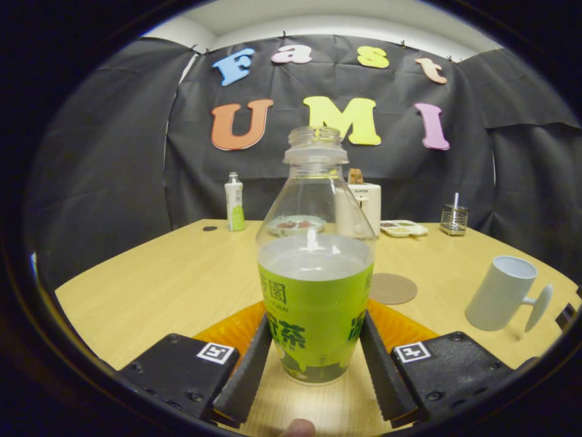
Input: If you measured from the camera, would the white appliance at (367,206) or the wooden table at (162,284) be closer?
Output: wooden table
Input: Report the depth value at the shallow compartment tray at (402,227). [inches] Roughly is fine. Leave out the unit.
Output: 22
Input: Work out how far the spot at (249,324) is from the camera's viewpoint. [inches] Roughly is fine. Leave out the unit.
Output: 4
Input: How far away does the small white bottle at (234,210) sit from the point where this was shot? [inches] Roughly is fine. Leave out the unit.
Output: 24
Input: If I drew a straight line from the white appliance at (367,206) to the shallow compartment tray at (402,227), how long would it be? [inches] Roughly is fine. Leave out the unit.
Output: 7
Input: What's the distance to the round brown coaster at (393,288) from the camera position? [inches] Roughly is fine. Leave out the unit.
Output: 10
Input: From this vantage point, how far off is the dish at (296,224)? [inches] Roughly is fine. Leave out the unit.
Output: 4
